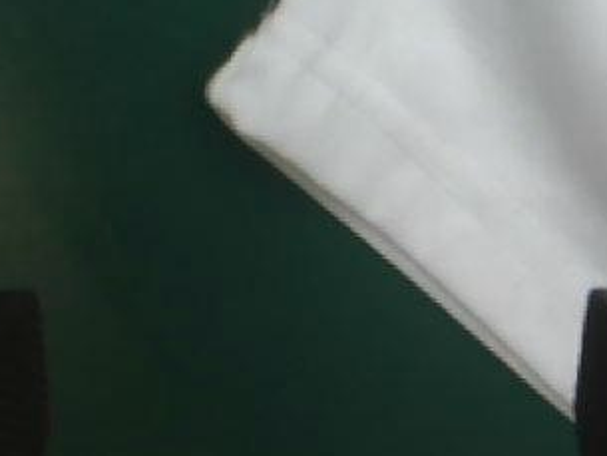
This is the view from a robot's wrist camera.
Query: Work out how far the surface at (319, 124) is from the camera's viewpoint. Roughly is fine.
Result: 19 centimetres
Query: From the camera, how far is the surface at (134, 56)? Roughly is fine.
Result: 18 centimetres
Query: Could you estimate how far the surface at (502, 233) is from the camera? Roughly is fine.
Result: 20 centimetres
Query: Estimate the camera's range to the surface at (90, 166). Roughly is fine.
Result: 19 centimetres
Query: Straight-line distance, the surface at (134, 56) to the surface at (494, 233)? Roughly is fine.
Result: 8 centimetres
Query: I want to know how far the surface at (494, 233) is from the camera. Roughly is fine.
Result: 20 centimetres
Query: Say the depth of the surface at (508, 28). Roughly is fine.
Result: 18 centimetres
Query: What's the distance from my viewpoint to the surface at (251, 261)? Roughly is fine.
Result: 20 centimetres
